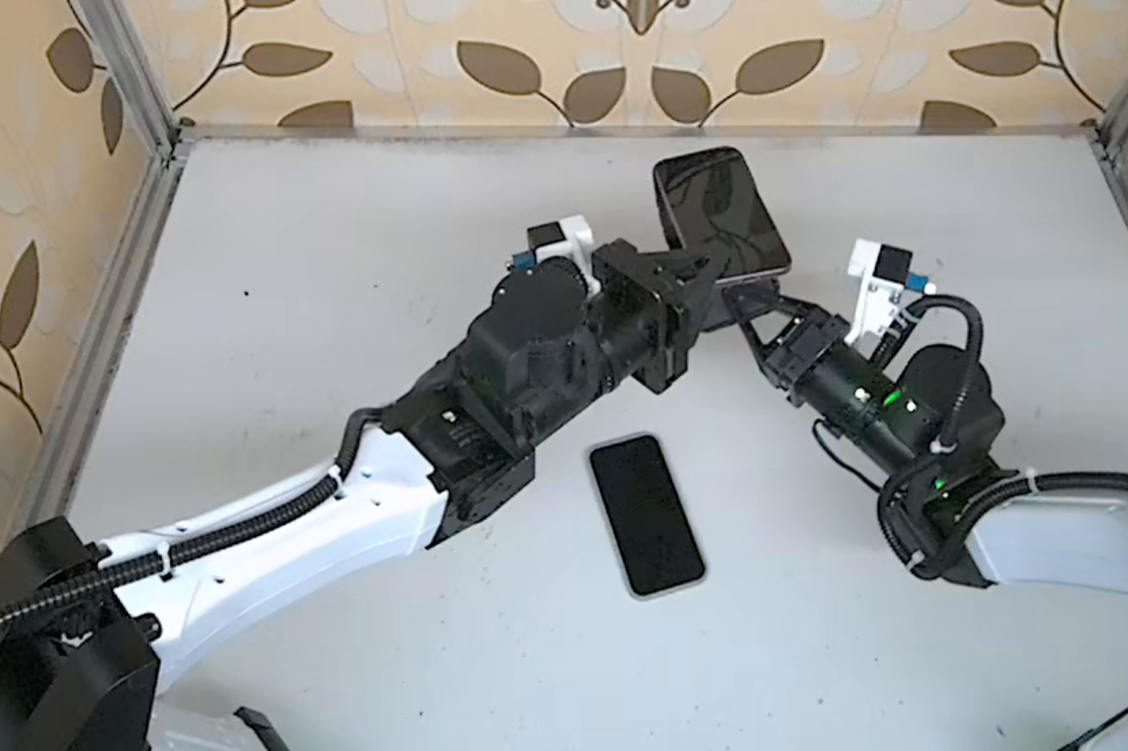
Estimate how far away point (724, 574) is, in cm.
88.7
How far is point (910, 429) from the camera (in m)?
0.685
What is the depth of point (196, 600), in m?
0.455
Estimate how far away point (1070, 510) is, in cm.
57.9
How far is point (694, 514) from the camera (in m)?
0.912
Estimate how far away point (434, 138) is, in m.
1.227
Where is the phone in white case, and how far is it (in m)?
(649, 523), 0.901 m
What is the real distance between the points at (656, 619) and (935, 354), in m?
0.362
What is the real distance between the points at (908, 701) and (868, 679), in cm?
3.4
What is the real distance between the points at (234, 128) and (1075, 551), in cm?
104.3
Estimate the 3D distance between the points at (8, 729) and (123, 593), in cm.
7.9
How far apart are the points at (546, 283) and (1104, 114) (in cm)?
95.4
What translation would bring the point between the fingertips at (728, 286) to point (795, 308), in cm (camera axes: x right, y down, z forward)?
4.7, 1.5, -3.9
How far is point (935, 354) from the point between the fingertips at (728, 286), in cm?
19.1
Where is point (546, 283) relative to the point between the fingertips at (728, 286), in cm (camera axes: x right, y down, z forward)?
-14.4, -1.4, -24.1
